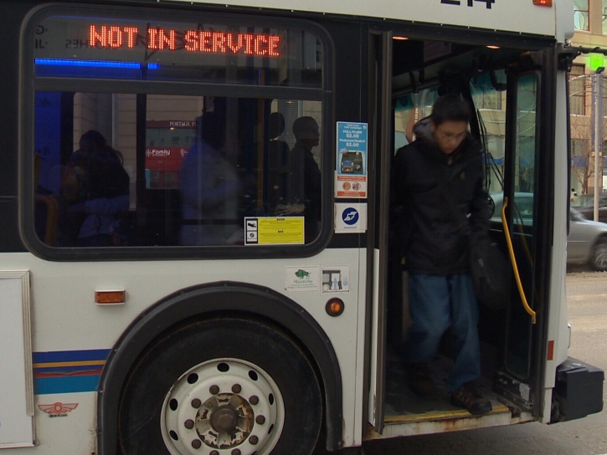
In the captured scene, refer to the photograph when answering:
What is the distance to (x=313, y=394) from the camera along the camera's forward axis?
357 centimetres

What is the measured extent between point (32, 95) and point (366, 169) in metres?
1.62

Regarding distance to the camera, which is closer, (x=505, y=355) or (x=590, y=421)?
(x=505, y=355)

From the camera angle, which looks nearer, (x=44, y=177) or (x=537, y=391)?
(x=44, y=177)

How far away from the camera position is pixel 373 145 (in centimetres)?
357

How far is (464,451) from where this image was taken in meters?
4.44

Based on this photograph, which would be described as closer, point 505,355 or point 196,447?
point 196,447

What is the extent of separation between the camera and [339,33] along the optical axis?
3.51 metres

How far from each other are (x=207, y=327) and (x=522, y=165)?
219 cm

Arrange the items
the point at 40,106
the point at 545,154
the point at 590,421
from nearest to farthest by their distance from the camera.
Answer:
the point at 40,106 → the point at 545,154 → the point at 590,421

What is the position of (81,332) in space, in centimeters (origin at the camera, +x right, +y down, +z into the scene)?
(-104, 49, 329)

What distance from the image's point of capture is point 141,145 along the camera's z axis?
3.35 metres

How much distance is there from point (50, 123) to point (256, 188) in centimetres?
100

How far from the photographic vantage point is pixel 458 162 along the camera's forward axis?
162 inches

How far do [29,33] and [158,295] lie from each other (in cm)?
133

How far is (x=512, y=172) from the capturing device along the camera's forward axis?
4.31 metres

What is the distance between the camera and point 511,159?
4306mm

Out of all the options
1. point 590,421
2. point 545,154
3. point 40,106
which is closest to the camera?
point 40,106

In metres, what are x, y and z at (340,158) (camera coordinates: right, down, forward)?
(0.19, -0.35, 3.52)

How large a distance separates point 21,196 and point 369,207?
1.67 m

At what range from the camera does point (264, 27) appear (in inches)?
135

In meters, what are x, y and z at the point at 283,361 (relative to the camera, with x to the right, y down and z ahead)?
(-0.10, 0.68, 3.50)

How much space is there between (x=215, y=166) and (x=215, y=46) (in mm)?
581
